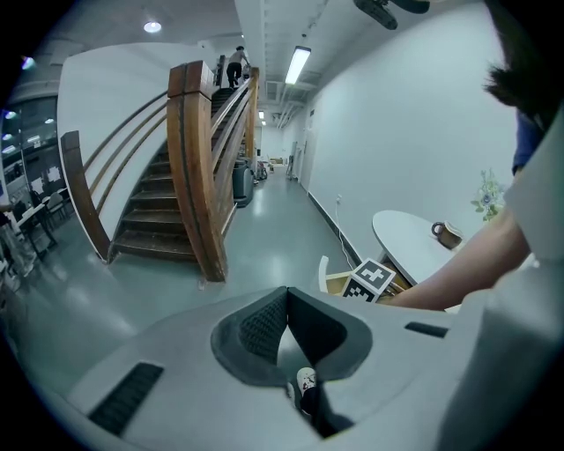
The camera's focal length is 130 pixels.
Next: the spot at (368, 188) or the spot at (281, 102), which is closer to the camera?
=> The spot at (368, 188)
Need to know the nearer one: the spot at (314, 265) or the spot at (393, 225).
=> The spot at (393, 225)
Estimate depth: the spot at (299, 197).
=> 260 cm
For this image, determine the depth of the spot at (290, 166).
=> 371 cm
